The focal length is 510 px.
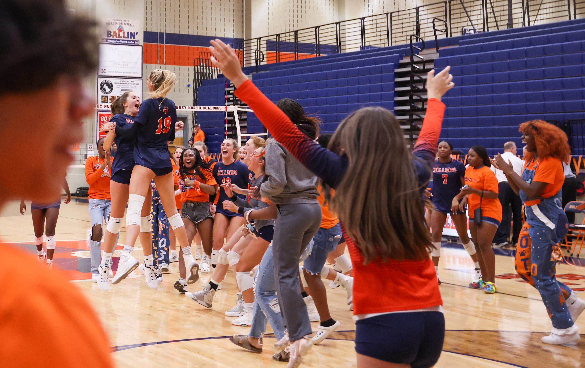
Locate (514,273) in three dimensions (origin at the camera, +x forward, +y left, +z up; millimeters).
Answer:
(7250, -3133, -1262)

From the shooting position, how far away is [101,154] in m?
6.68

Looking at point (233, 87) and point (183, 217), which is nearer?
point (183, 217)

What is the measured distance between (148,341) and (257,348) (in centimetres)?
94

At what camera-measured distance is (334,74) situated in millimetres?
14938

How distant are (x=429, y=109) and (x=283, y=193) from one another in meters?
1.38

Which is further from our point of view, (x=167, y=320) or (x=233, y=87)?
(x=233, y=87)

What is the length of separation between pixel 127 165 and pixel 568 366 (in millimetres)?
4309

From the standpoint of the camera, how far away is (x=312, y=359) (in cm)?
391

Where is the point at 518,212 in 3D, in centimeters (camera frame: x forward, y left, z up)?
(986, -433, -55)

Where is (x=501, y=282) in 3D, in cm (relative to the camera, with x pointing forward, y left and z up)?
(670, -273, -128)

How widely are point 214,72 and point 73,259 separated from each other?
45.3ft

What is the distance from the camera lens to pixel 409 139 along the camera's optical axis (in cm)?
1251

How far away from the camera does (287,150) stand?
3441mm

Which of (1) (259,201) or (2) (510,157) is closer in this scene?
(1) (259,201)

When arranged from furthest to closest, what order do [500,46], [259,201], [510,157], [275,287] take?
[500,46]
[510,157]
[259,201]
[275,287]

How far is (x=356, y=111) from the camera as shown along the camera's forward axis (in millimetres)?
2010

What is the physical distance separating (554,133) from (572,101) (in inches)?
282

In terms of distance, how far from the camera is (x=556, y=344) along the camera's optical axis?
4219 millimetres

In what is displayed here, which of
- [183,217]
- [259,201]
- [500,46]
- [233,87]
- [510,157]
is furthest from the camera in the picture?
[233,87]

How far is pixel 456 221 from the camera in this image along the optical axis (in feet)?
20.8

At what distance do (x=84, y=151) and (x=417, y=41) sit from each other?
48.2 ft

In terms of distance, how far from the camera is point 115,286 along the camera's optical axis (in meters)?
6.30
